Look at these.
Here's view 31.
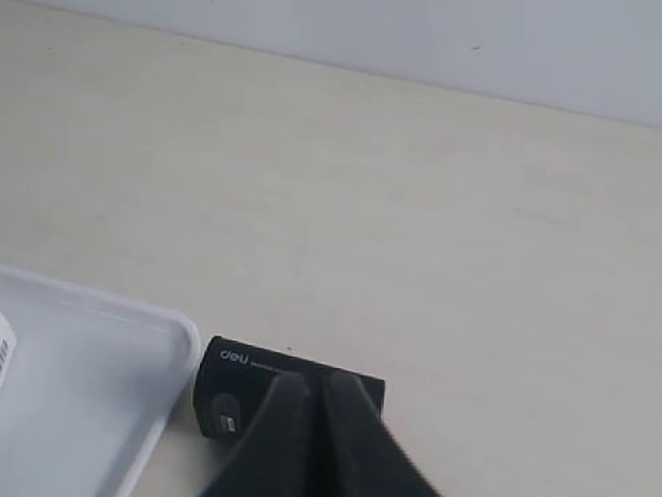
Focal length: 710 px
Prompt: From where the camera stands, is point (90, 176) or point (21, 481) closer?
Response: Point (21, 481)

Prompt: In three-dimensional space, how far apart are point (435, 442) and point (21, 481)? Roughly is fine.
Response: 22 centimeters

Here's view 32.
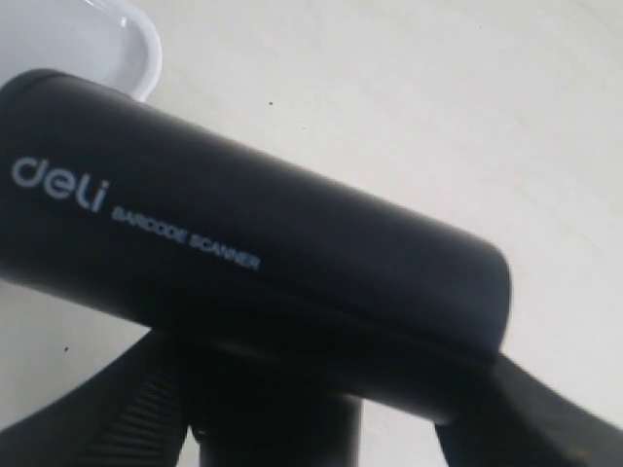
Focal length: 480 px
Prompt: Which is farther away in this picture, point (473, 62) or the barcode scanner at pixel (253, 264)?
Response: Point (473, 62)

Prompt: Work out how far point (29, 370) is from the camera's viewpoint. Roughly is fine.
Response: 19 centimeters

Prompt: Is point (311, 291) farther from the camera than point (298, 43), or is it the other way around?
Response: Point (298, 43)

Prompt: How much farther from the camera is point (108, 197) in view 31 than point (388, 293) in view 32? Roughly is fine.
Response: 45 centimeters

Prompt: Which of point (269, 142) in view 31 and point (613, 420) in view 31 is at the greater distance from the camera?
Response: Point (269, 142) in view 31

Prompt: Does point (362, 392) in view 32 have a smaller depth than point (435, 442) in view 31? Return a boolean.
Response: True

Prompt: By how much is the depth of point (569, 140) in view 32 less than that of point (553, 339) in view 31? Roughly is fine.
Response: 18 centimeters

